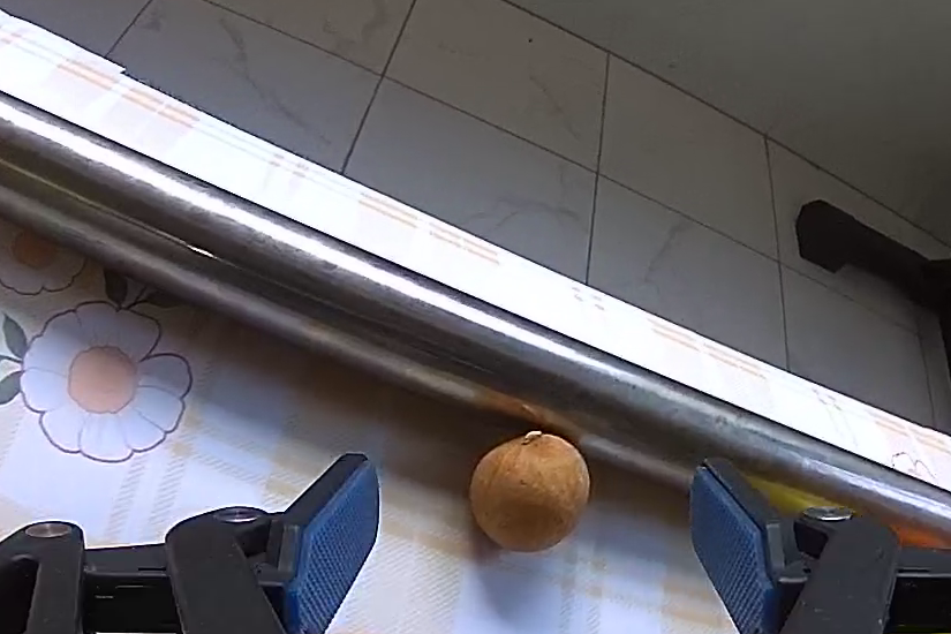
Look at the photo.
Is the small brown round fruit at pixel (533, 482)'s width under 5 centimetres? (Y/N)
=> Y.
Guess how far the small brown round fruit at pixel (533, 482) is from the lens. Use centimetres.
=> 18.8
